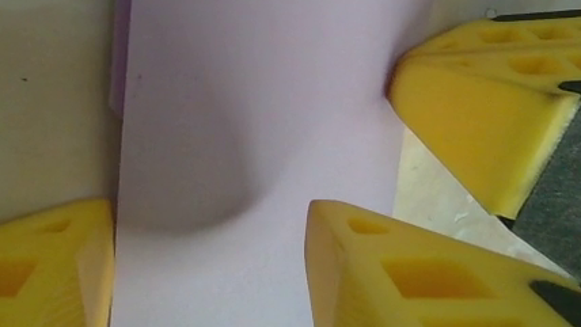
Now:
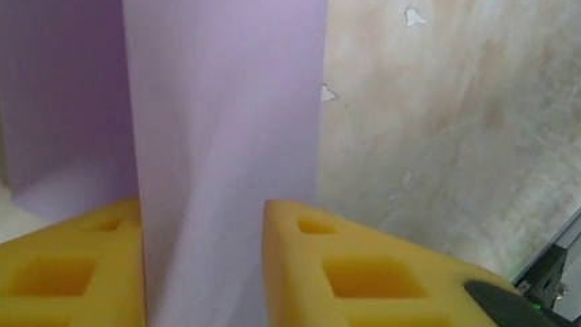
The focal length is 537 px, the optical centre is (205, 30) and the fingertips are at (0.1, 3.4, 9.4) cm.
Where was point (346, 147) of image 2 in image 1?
[418, 165]
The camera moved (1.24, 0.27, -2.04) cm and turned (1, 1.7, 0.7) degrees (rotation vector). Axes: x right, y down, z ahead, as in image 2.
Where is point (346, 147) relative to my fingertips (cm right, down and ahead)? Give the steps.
Match in image 1: (418, 165)
Lens distortion: small
Without the rotation = (418, 165) rotated by (-1, -1.7, -0.7) degrees = (402, 171)
Disparity in x = 402 − 346 = 56 px
Pixels from centre = 402 − 205 = 197 px
Depth = (focal length × move right − pixels from centre × move ahead) ÷ disparity = (537 × 1.24 − 197 × (-2.04)) ÷ 56 = (665.88 − (-401.88)) ÷ 56 = 1067.76 ÷ 56 = 19.1 cm
Right of the camera = (x − centre x) × depth ÷ focal length = (346 − 205) × 19.1 ÷ 537 = 5.0 cm
Down from the camera = (y − centre y) × depth ÷ focal length = (147 − 30) × 19.1 ÷ 537 = 4.2 cm
Offset = (right, down, depth) − fingertips = (5.0, 4.2, 19.1) − (0.1, 3.4, 9.4) = (4.9, 0.8, 9.7) cm
Would closing now pinch that exact spot? no
